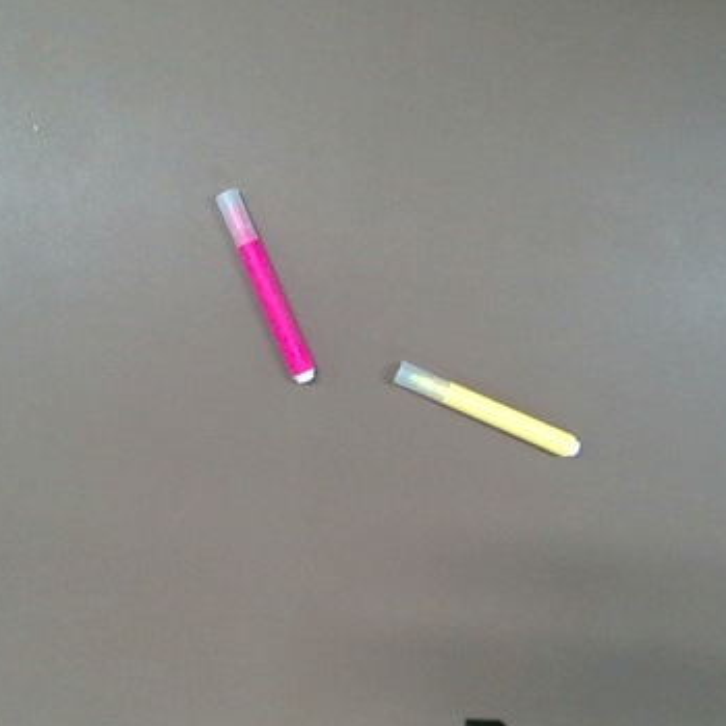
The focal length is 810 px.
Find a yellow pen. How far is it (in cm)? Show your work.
Pixel: (411, 376)
Opposite edges: (399, 371), (577, 450)
Size in the image = √((577 − 399)² + (450 − 371)²) = 195 px
Real size ≈ 13.2 cm
Depth = focal length × real size / size in the image = 810 × 13.2 / 195 = 54.8 cm
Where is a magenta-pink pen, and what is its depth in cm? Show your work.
Pixel: (249, 245)
Opposite edges: (226, 191), (308, 383)
Size in the image = √((308 − 226)² + (383 − 191)²) = 209 px
Real size ≈ 13.6 cm
Depth = focal length × real size / size in the image = 810 × 13.6 / 209 = 52.7 cm
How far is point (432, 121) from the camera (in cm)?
51.6
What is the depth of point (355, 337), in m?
0.539
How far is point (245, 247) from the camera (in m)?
0.521
